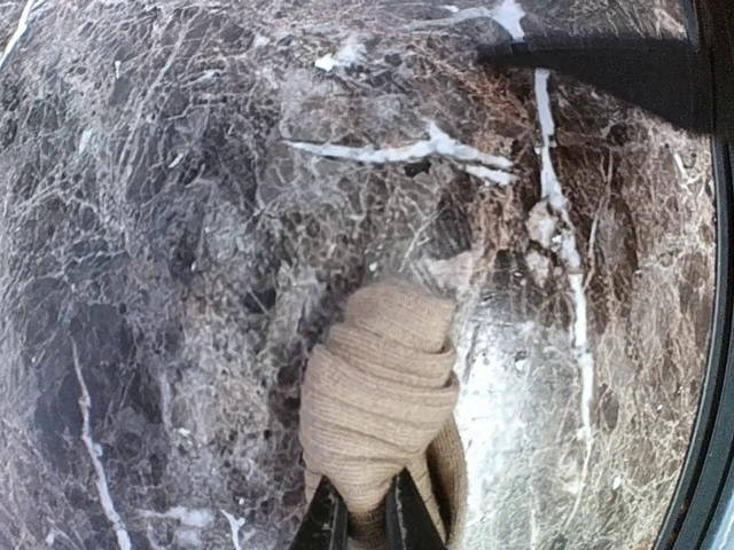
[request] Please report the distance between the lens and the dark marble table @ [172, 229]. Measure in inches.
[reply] 4.4 inches
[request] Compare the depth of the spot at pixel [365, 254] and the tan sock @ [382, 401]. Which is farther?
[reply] the spot at pixel [365, 254]
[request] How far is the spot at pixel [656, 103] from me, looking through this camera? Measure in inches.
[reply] 2.6 inches
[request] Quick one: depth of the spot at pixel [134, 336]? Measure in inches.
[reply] 4.3 inches
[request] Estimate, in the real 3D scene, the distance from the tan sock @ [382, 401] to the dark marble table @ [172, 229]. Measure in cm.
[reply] 8.0 centimeters
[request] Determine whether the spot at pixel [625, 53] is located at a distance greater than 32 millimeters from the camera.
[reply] yes
